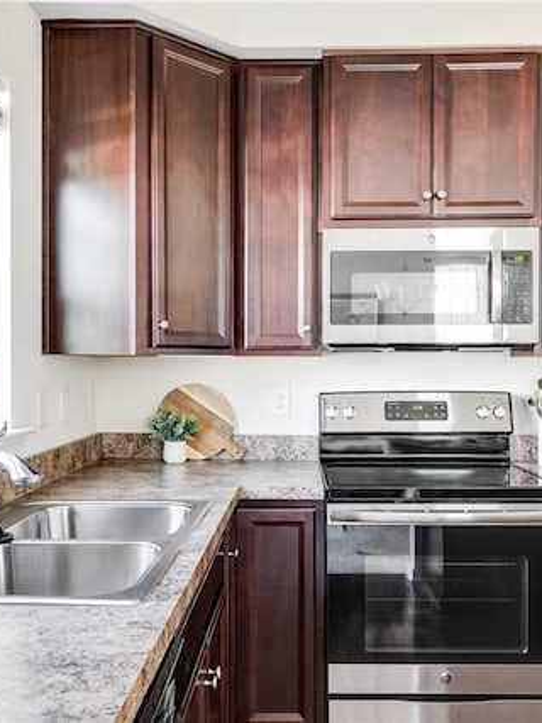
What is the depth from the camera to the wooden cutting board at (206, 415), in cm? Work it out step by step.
Edges: (158, 408), (233, 408)
Actual span across the view ≈ 29.3 cm
Span in pixels = 233 - 158 = 75 px
Focal length ≈ 670 px
Depth = focal length × actual span / span in pixels = 670 × 29.3 / 75 = 261.7 cm
